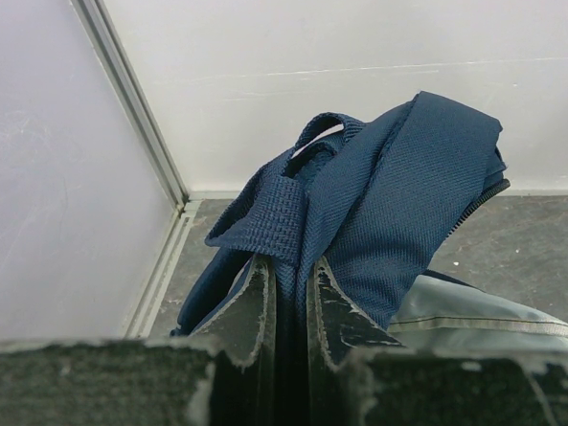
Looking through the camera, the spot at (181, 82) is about 689 millimetres away.
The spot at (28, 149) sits 518 millimetres from the camera.
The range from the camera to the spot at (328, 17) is 576 millimetres.
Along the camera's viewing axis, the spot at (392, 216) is 137 millimetres out.
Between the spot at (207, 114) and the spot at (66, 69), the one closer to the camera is the spot at (66, 69).
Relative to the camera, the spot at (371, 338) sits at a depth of 76 millimetres.
